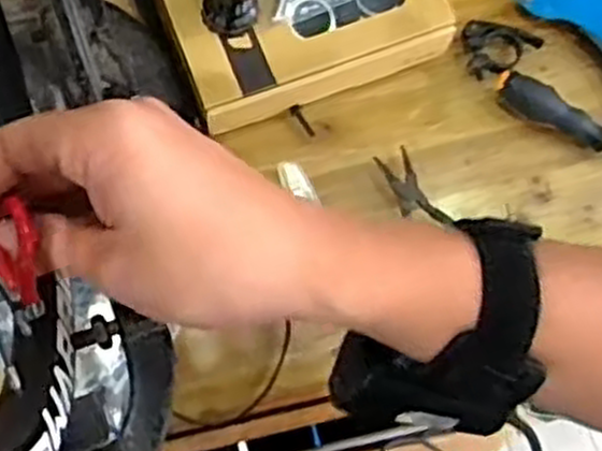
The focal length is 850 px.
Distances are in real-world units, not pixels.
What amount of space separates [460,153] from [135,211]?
520 mm

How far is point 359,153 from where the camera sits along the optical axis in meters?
0.737

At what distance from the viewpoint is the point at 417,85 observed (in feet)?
2.545

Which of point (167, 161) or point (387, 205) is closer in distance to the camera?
point (167, 161)

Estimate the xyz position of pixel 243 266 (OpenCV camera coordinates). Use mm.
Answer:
(-20, 13, 280)

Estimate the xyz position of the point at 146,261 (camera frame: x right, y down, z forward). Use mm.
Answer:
(-53, 12, 282)

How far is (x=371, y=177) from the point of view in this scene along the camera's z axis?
2.387ft

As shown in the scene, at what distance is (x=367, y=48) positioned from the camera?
71.1cm

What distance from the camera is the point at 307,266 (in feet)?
0.921

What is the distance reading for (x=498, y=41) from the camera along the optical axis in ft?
2.531

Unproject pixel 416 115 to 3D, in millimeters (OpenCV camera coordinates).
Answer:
(99, -98, 761)

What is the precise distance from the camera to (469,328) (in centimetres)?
29.7

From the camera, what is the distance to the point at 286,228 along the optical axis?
283 mm

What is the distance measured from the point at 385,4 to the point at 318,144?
0.132m

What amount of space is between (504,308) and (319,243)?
7.0 cm

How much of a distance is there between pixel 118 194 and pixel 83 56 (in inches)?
6.67

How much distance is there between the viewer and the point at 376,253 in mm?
288

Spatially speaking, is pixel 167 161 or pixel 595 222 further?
pixel 595 222

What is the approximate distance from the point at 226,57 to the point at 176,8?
0.197ft

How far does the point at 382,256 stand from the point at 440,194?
0.478 m
